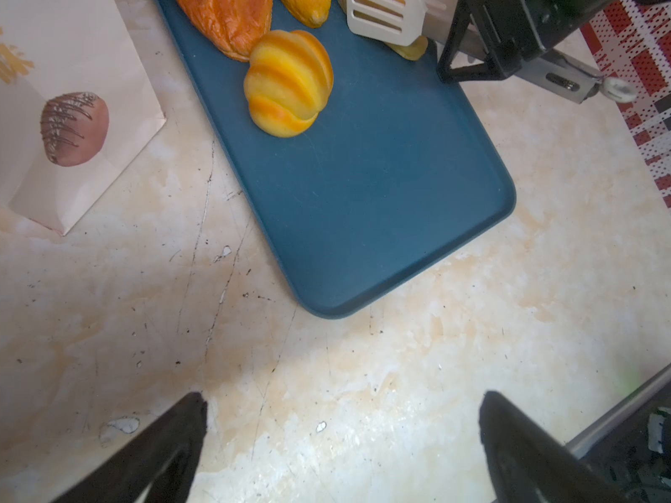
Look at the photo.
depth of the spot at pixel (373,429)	8.7 inches
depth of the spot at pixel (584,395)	11.2 inches
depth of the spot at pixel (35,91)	5.5 inches
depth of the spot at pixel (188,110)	9.4 inches
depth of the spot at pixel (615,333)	12.5 inches
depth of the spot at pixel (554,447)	2.7 inches
